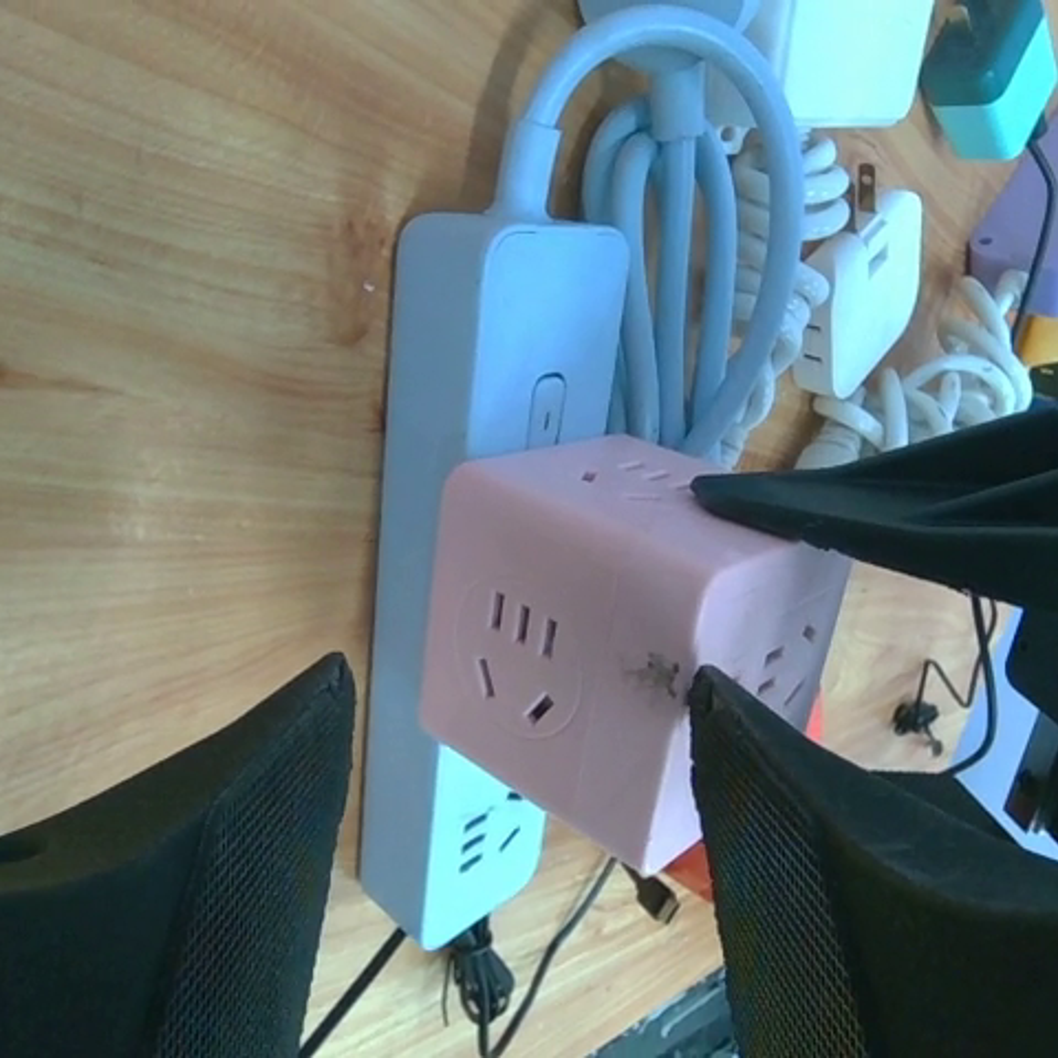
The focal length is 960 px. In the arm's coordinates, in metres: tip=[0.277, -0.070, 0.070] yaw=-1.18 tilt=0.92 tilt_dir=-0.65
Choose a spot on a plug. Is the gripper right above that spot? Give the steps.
Plug: pixel (869, 263)
Spot straight below the gripper: (274, 530)
Offset right in the picture ≈ 0.225 m
Offset up in the picture ≈ 0.027 m
Picture right, in the arm's axes = (cos(yaw), sin(yaw)) = (cos(-1.18), sin(-1.18)) = (0.381, -0.925)
Picture up, in the arm's axes = (-sin(yaw), cos(yaw)) = (0.925, 0.381)
Move = offset right × picture right + offset up × picture up = 0.225 × (0.381, -0.925) + 0.027 × (0.925, 0.381) = (0.111, -0.198) m
New position = tip + move = (0.277, -0.070) + (0.111, -0.198) = (0.388, -0.268) m
Length of the move = √(0.111² + (-0.198)²) = 0.227 m
Lined up (within 0.02 m)? 0.227 ≥ 0.02, so no
